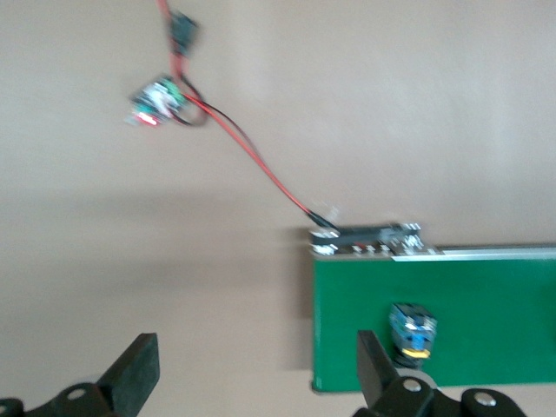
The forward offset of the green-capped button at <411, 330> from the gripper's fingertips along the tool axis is 162 millimeters.
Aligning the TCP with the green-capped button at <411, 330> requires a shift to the right.
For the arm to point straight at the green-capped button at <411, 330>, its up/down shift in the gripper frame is 69 millimeters down.
